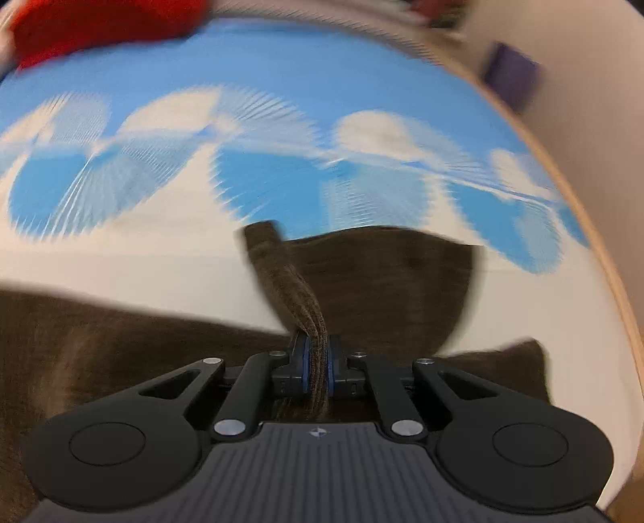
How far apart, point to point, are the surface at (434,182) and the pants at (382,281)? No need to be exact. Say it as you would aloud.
Twenty-four centimetres.
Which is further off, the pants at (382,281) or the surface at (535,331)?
The surface at (535,331).
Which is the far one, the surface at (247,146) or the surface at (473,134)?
The surface at (473,134).
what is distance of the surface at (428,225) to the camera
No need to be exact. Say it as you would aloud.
Thirty-four centimetres.
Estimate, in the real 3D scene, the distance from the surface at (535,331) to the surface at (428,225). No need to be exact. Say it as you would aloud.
Nineteen centimetres.
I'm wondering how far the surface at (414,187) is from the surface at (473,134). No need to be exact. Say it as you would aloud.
Thirty-one centimetres.
